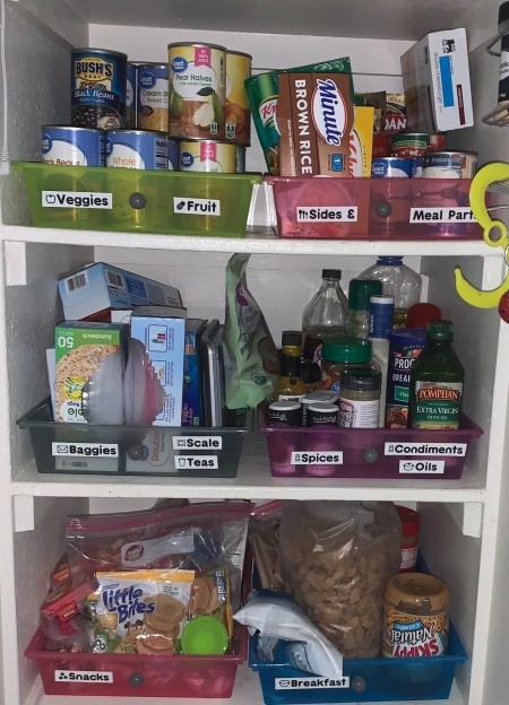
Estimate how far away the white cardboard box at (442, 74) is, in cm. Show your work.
Edge pixels: (437, 31), (437, 132)
True span: about 14.8 cm
Span in pixels = 132 - 31 = 101 px
Focal length: about 730 px
Depth = focal length * true span / span in pixels = 730 * 14.8 / 101 = 107.0 cm
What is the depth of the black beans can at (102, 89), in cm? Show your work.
Edge pixels: (98, 49), (99, 129)
True span: about 11.4 cm
Span in pixels = sqrt((99 - 98)^2 + (129 - 49)^2) = 80 px
Depth = focal length * true span / span in pixels = 730 * 11.4 / 80 = 104.0 cm
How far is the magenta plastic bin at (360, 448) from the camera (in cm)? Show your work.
Edge pixels: (267, 445), (481, 434)
True span: about 30.7 cm
Span in pixels = sqrt((481 - 267)^2 + (445 - 434)^2) = 214 px
Depth = focal length * true span / span in pixels = 730 * 30.7 / 214 = 104.7 cm
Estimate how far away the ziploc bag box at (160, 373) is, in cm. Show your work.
Edge pixels: (158, 306), (153, 425)
True span: about 16.5 cm
Span in pixels = sqrt((158 - 153)^2 + (425 - 306)^2) = 119 px
Depth = focal length * true span / span in pixels = 730 * 16.5 / 119 = 101.2 cm
